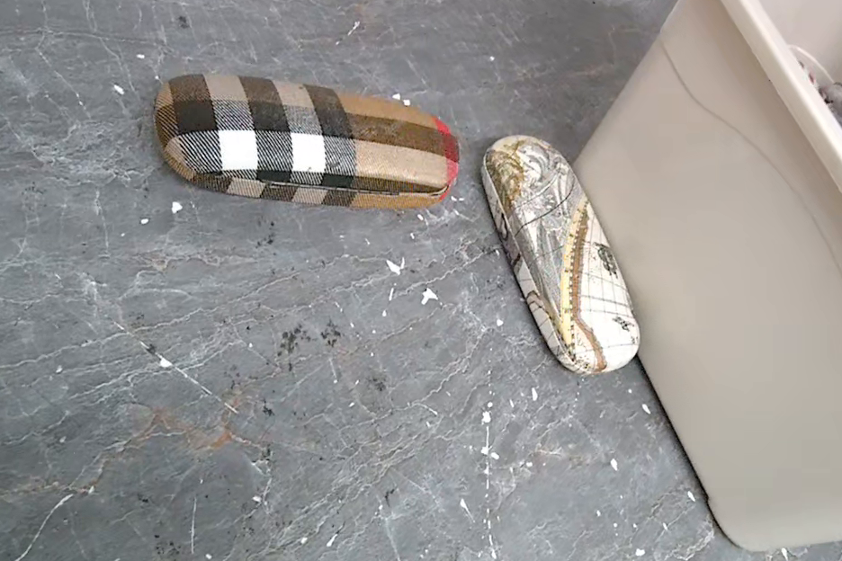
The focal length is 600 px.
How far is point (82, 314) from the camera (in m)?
0.251
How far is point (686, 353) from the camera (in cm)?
36.0
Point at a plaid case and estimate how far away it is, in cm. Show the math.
Location: (254, 137)
Endpoints: (156, 125), (457, 162)
Span in pixels = sqrt((457 - 156)^2 + (162 - 125)^2) = 303 px
Physical span: about 15.3 cm
Distance = focal length * physical span / span in pixels = 600 * 15.3 / 303 = 30.3 cm
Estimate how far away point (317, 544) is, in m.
0.258
